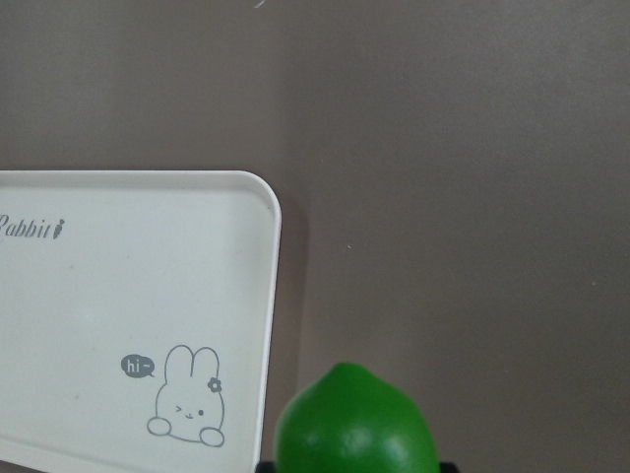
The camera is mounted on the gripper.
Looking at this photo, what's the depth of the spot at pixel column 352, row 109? 31.1 centimetres
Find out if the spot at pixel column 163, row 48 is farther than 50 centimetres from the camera no
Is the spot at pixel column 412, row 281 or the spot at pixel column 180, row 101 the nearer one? the spot at pixel column 412, row 281
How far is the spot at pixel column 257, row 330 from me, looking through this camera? 30.6 centimetres
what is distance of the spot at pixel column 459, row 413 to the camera 26.5 centimetres
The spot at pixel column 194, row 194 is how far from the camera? 33.6 centimetres
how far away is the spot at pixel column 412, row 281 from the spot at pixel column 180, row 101 22.3 centimetres
